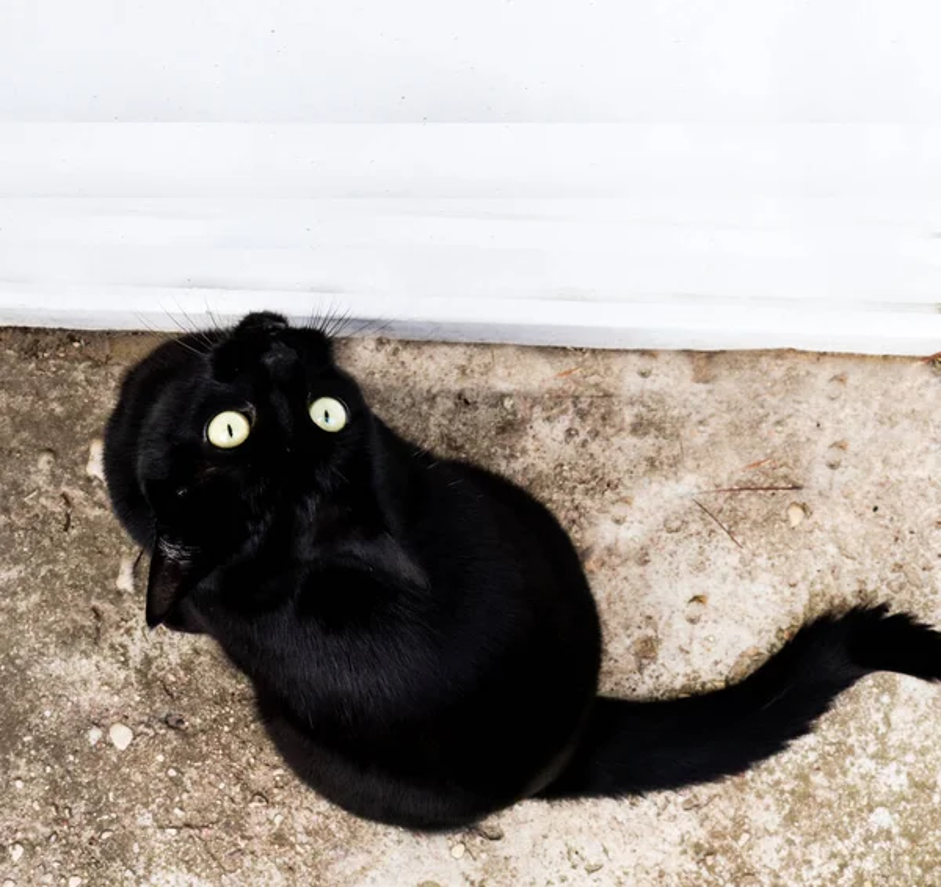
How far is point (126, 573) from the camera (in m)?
2.027
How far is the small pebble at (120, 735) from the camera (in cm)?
201.6
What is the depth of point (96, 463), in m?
2.053
